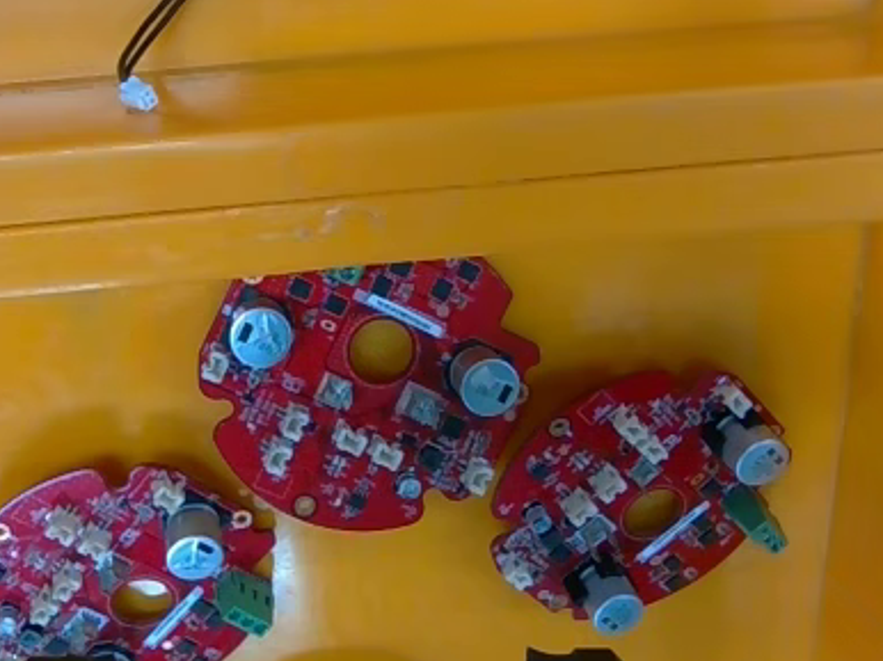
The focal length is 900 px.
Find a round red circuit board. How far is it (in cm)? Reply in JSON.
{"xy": [577, 504], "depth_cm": 26.0}
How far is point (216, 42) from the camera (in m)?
0.230
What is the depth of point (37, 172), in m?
0.174
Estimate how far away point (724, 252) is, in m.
0.256
